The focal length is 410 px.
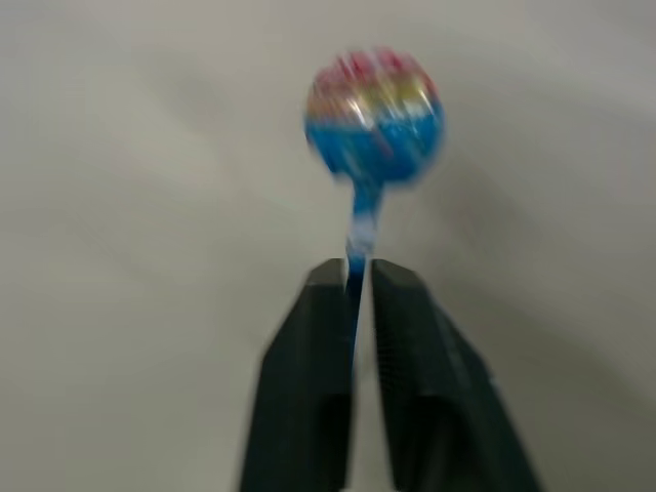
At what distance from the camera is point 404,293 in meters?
0.08

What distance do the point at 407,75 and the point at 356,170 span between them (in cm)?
2.5

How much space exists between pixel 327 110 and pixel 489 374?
0.06 metres

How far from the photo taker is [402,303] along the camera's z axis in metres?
0.08

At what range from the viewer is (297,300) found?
8.0 cm

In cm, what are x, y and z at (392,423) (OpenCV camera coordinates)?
(1.1, 3.1, 7.0)

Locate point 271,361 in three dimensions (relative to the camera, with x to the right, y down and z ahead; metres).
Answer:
(-0.009, 0.019, 0.068)

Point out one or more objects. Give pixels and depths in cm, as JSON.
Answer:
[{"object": "blue lollipop", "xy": [373, 117], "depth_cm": 8.8}]

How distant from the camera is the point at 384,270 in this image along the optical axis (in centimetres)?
9.2

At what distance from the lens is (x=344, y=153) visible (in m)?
0.09

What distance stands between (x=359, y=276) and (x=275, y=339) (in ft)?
0.10

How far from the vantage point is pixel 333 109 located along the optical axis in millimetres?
92

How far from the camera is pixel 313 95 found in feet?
0.32

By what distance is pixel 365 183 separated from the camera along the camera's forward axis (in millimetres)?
92

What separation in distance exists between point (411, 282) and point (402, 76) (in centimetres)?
4.7
